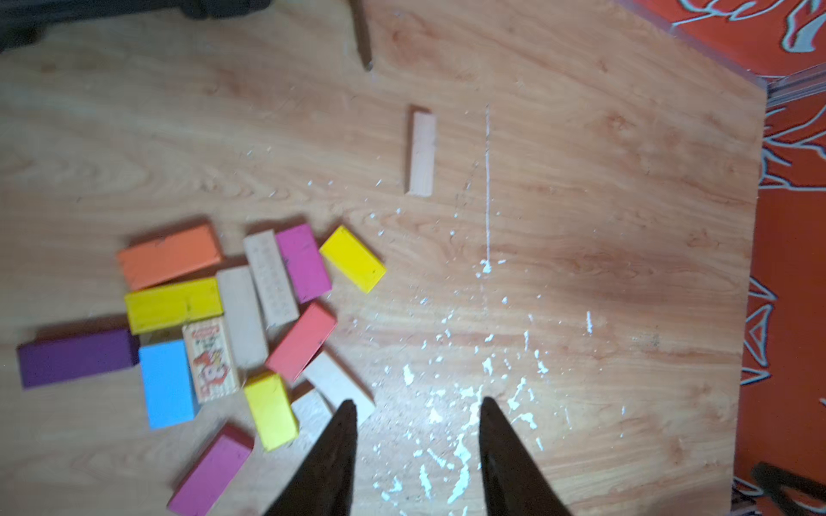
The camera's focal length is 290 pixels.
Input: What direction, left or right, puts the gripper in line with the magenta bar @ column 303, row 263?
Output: left
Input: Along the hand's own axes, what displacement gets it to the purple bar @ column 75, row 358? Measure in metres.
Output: 0.243 m to the left, then 0.070 m down, then 0.088 m forward
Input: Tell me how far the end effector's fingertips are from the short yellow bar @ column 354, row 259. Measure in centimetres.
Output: around 18.8 cm
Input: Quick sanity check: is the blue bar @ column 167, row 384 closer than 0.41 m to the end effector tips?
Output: yes
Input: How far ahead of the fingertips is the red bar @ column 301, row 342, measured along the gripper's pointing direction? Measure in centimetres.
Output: around 13.1 cm
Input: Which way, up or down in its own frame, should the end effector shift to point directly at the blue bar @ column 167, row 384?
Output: down
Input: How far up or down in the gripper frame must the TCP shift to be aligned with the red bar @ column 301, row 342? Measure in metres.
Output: 0.095 m down
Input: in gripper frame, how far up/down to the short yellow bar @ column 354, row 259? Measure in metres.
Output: 0.042 m down
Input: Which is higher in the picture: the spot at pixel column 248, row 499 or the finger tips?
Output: the finger tips
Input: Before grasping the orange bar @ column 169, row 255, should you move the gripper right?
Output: no
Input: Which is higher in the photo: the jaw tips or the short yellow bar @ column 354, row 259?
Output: the short yellow bar @ column 354, row 259
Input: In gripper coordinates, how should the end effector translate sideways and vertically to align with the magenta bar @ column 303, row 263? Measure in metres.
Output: 0.101 m to the left, then 0.037 m down
